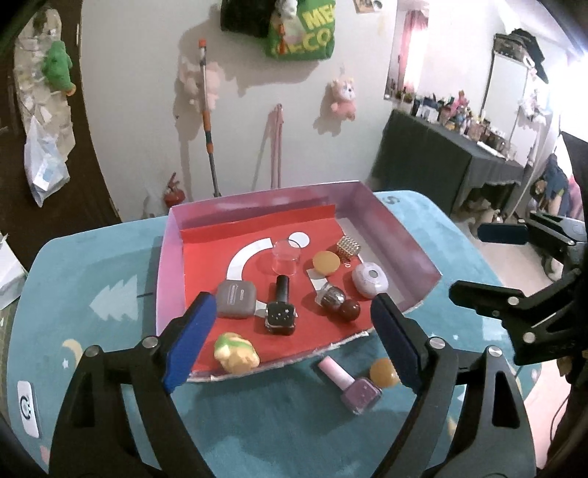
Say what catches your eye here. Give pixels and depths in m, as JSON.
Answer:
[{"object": "pink-walled box", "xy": [353, 195], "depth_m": 0.392}, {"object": "teal worktop", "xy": [257, 423], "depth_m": 0.167}]

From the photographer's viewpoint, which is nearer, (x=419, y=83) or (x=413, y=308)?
(x=413, y=308)

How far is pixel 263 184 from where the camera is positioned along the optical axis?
4.570ft

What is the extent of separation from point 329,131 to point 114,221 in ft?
4.766

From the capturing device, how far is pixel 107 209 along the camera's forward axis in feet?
3.316

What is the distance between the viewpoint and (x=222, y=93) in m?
0.937

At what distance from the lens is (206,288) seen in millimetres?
280

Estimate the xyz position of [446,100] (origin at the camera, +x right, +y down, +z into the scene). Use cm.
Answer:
(117.6, -102.0, 119.4)

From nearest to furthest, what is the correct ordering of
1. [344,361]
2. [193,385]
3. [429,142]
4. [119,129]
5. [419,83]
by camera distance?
1. [193,385]
2. [344,361]
3. [119,129]
4. [429,142]
5. [419,83]

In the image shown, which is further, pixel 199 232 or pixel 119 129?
pixel 119 129

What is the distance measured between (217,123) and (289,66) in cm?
48.3

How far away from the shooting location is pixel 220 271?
0.993 ft

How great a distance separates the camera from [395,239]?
1.031ft

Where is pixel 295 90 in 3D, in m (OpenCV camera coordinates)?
(0.020, -0.769, 1.036)

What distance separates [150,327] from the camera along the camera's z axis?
0.229m

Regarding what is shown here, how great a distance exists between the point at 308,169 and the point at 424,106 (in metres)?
0.958

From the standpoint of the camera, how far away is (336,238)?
36.1 cm

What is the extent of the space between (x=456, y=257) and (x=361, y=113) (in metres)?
1.200
